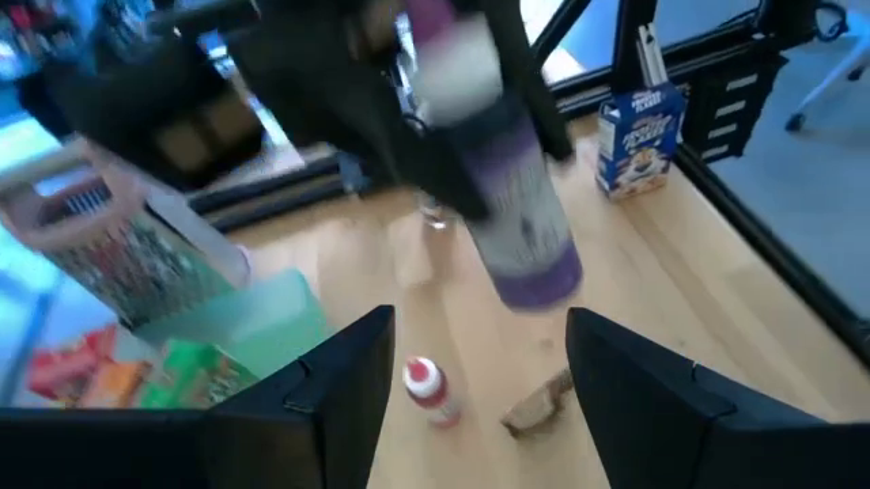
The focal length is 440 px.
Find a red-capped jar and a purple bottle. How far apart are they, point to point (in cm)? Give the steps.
Red-capped jar: pixel (424, 378), depth ≈ 34.4 cm
Purple bottle: pixel (479, 113), depth ≈ 13.5 cm
Offset in the image plane ≈ 14.5 cm
Depth offset = 34.4 - 13.5 = 20.9 cm
Straight-line distance = √(offset in the image plane² + depth offset²) = √(14.5² + 20.9²) = 25.4 cm
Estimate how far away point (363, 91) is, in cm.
13.1
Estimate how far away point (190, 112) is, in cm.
13.4
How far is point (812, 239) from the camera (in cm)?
132.3
